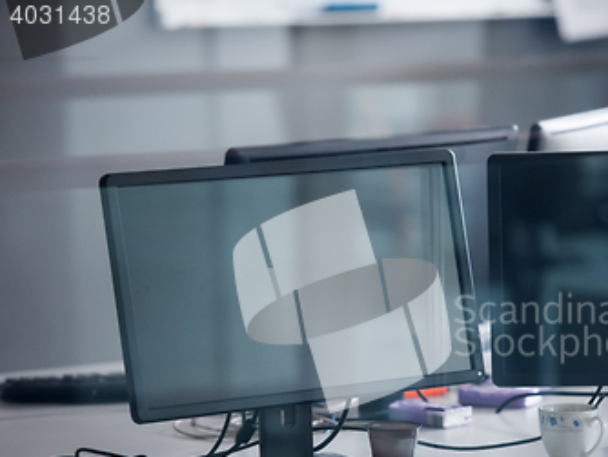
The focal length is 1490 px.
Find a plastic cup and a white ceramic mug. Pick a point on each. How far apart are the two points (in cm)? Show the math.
Plastic cup: pixel (394, 452), depth: about 189.4 cm
White ceramic mug: pixel (570, 432), depth: about 197.5 cm
Offset in the image plane: about 23.2 cm
Depth offset = 197.5 - 189.4 = 8.1 cm
Distance = sqrt(offset in the image plane^2 + depth offset^2) = sqrt(23.2^2 + 8.1^2) = 24.6 cm
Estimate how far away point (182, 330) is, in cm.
190.9
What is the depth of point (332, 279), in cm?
199.0
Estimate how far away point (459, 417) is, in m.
2.229
